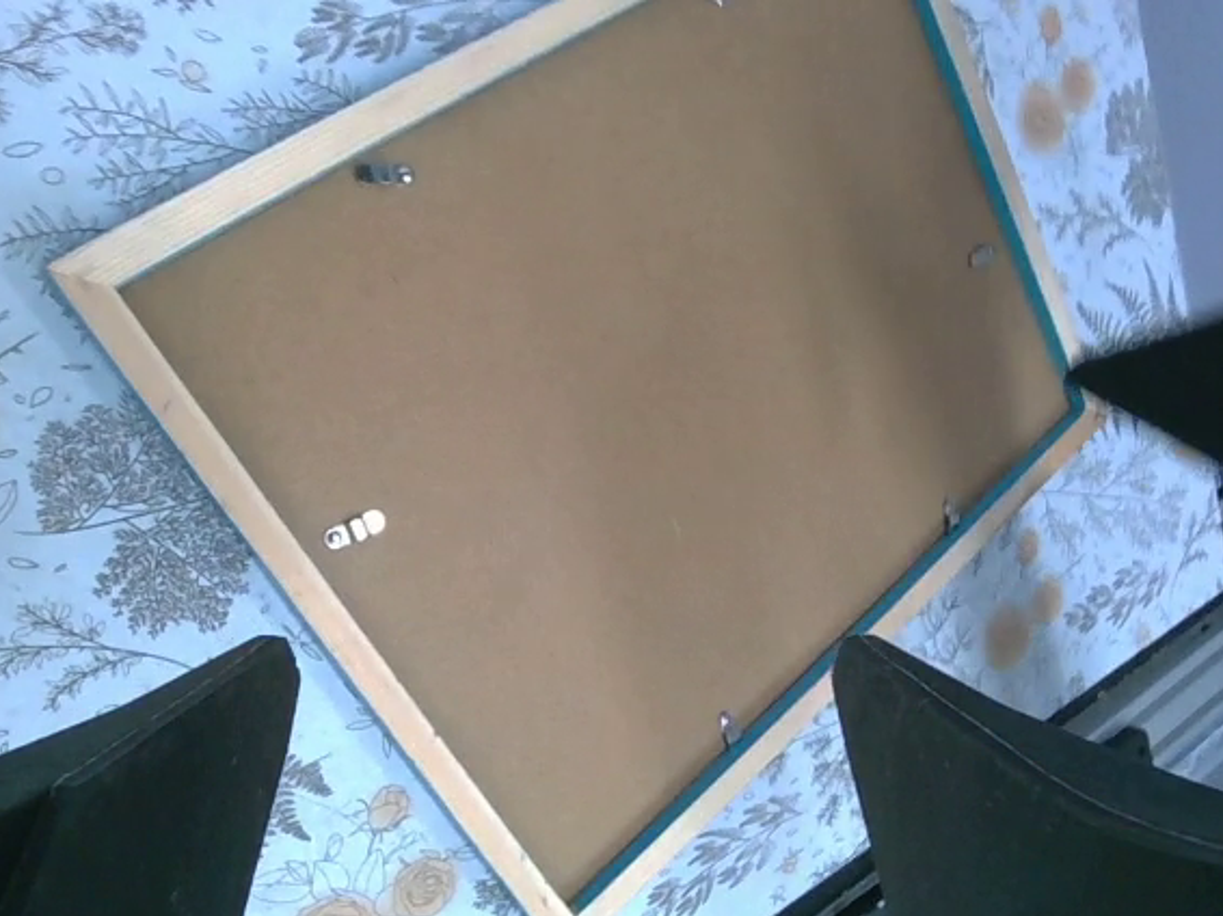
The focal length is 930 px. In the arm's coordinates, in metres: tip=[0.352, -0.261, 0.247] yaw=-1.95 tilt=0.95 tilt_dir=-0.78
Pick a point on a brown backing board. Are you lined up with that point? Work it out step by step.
Brown backing board: at (638, 351)
Where the gripper would land if lowered vertically: (286, 560)
Gap right in the picture ≈ 0.154 m
Gap up in the picture ≈ 0.090 m
Picture right, in the arm's axes = (cos(yaw), sin(yaw)) = (cos(-1.95), sin(-1.95)) = (-0.370, -0.929)
Picture up, in the arm's axes = (-sin(yaw), cos(yaw)) = (0.929, -0.370)
Move = gap right * picture right + gap up * picture up = 0.154 * (-0.370, -0.929) + 0.090 * (0.929, -0.370) = (0.027, -0.176) m
New position = tip + move = (0.352, -0.261) + (0.027, -0.176) = (0.379, -0.437) m
Length of the move = sqrt(0.027^2 + (-0.176)^2) = 0.178 m
Lined up (within 0.02 m)? 0.178 >= 0.02, so no
